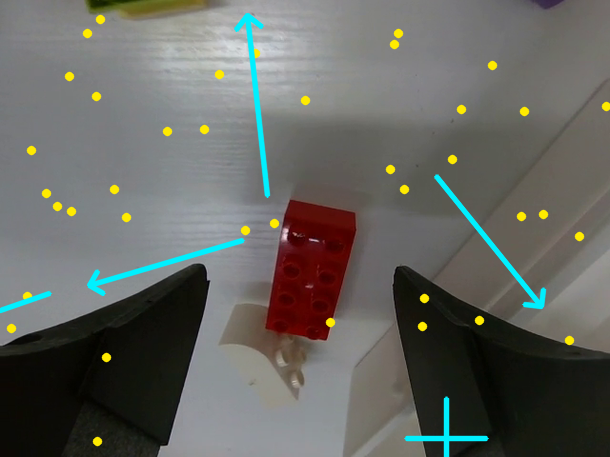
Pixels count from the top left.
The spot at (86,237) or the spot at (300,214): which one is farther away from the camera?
spot at (86,237)
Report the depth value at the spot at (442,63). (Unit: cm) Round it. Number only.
14
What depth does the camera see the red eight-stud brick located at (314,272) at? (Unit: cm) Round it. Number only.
17
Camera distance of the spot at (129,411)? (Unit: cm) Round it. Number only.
9
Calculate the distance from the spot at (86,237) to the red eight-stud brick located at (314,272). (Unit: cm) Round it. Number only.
12
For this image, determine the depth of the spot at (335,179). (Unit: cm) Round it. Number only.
17
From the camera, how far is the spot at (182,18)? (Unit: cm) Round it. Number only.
14
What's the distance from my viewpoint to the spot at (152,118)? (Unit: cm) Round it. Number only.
16
